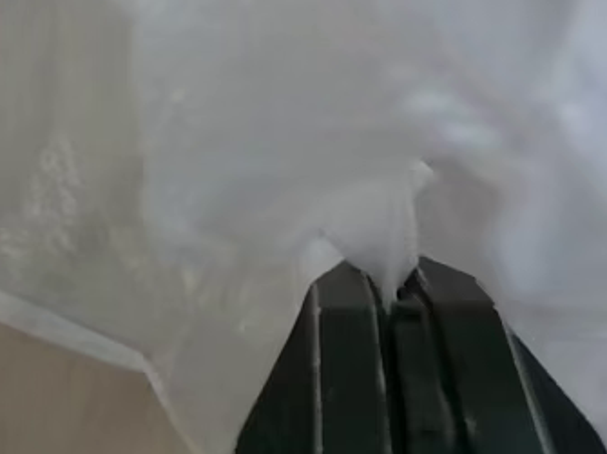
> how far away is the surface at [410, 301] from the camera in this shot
Somewhere near 78 millimetres.
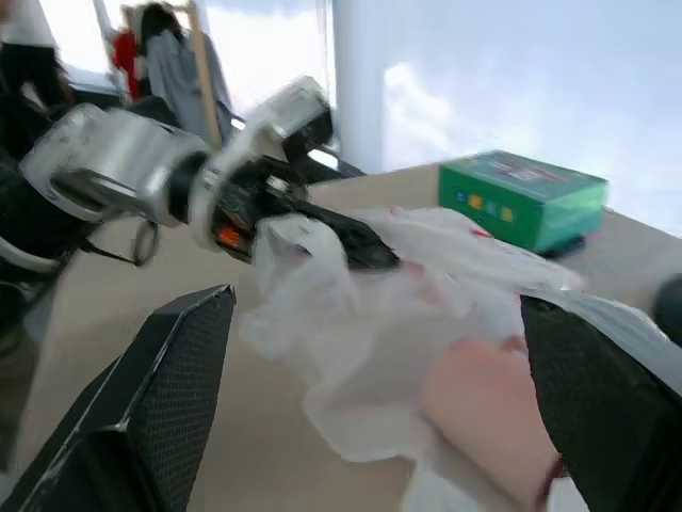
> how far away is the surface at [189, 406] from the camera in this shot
Somewhere near 73 millimetres.
